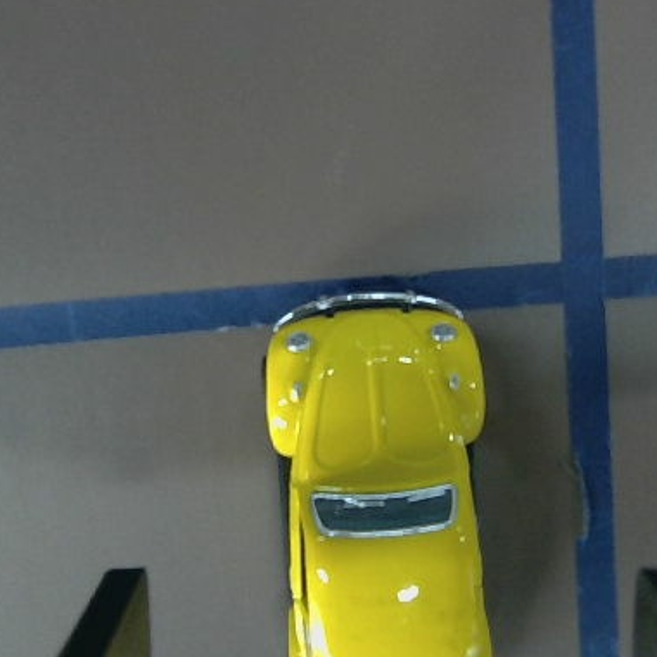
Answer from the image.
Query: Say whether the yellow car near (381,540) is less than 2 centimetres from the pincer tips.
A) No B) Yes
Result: B
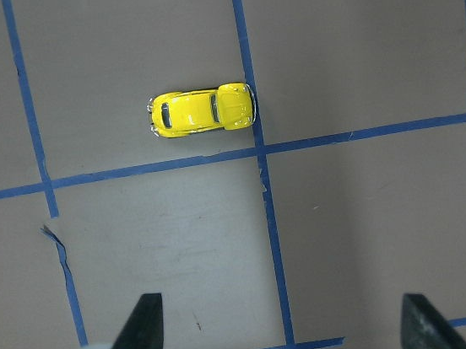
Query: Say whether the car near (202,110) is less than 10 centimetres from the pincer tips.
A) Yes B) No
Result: B
